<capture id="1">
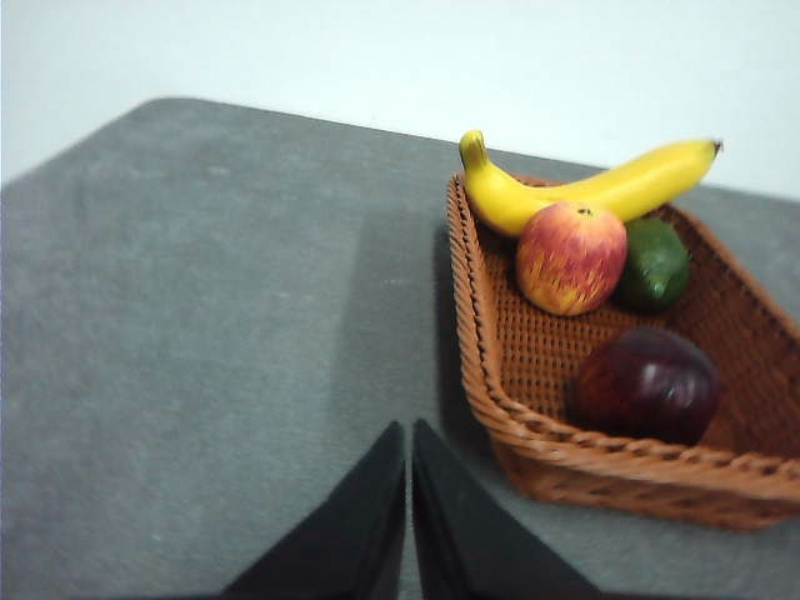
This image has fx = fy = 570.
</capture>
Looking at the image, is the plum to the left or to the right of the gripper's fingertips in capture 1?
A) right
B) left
A

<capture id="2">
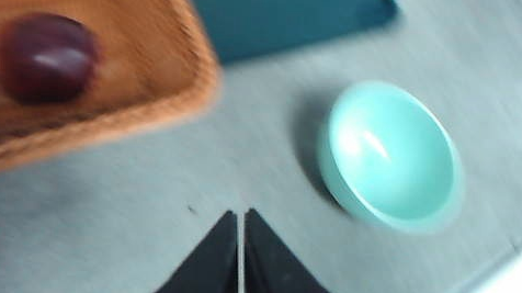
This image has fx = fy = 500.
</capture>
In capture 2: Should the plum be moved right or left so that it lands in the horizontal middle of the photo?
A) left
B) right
B

